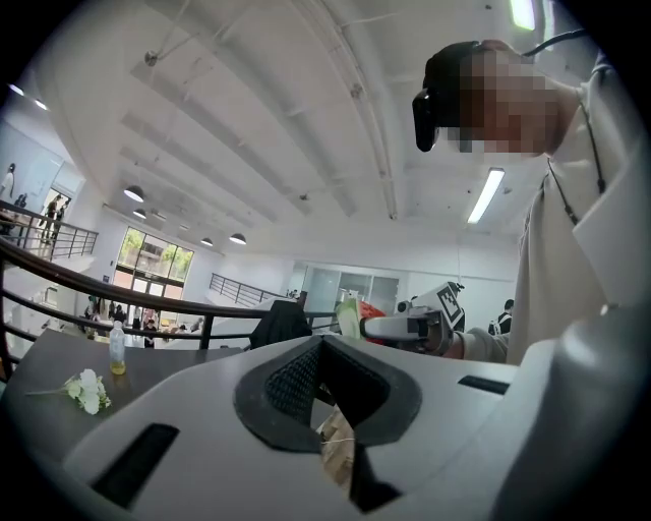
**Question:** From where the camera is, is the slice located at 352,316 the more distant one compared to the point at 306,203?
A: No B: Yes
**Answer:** A

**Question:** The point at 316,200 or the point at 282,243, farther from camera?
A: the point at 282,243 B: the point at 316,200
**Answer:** A

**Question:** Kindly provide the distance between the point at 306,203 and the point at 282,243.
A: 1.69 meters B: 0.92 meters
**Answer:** A

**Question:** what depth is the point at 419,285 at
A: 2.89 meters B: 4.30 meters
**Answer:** A

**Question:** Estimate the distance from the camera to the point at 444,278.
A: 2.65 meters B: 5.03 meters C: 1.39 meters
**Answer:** A

